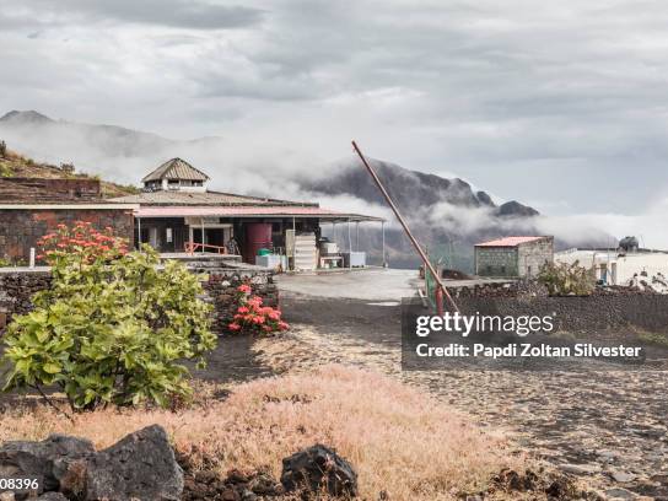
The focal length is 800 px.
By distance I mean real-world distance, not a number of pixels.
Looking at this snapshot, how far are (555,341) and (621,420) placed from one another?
385 inches

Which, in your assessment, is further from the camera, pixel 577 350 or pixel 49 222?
pixel 49 222

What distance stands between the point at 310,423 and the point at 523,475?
2.39 meters

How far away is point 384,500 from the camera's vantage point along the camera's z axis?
22.1 feet

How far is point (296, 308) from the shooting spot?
22328 mm

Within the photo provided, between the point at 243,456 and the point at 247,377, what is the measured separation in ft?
17.7

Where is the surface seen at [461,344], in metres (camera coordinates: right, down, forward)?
(2.84, 2.10, 17.80)

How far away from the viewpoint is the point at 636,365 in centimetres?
1566

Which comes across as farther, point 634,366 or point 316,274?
point 316,274

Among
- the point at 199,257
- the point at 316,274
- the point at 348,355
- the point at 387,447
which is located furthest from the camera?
the point at 316,274

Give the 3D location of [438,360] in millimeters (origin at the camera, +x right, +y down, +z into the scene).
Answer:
(1961, 2052, 14891)

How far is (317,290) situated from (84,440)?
68.4 feet

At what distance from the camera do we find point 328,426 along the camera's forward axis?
8492mm

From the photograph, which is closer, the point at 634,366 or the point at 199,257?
the point at 634,366

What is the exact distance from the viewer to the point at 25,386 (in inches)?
387

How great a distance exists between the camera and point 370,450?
7.79 metres

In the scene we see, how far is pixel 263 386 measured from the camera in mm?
10961

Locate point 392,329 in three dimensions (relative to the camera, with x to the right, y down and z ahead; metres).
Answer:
(1.43, 1.94, 19.53)

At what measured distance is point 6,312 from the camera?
58.9ft

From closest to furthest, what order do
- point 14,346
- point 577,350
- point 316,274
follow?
point 14,346 < point 577,350 < point 316,274

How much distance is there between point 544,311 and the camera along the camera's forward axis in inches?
949

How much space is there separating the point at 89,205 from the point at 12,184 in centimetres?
408

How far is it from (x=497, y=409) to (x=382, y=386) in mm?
1730
